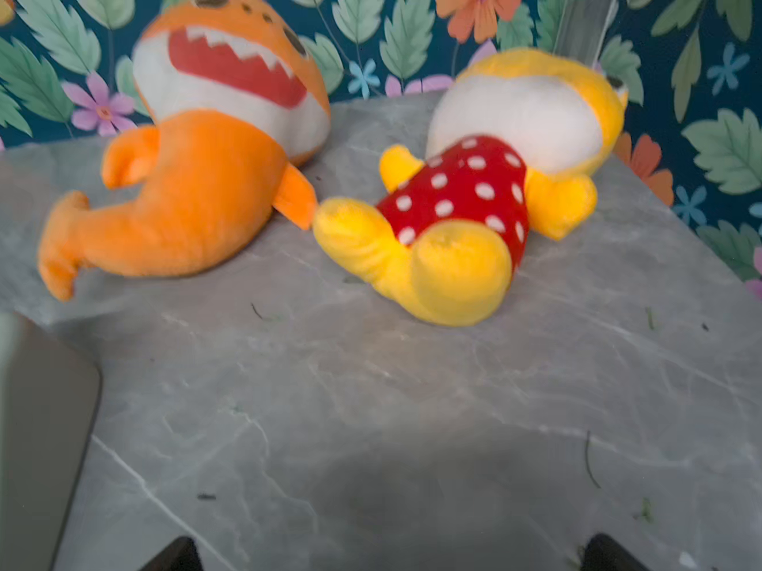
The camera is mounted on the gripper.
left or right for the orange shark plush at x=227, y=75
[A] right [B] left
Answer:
B
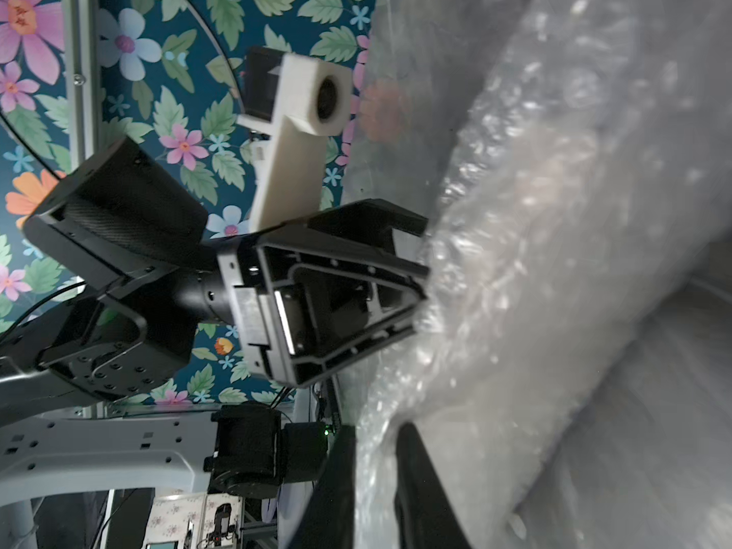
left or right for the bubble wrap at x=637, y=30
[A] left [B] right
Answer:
B
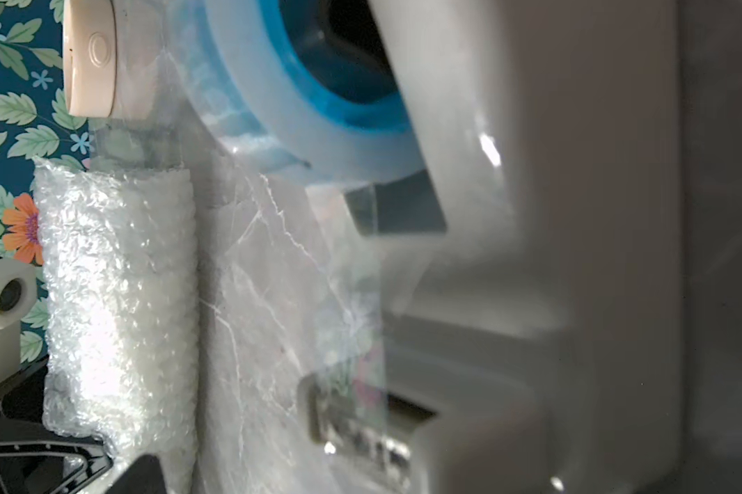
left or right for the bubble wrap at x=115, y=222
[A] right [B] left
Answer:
B
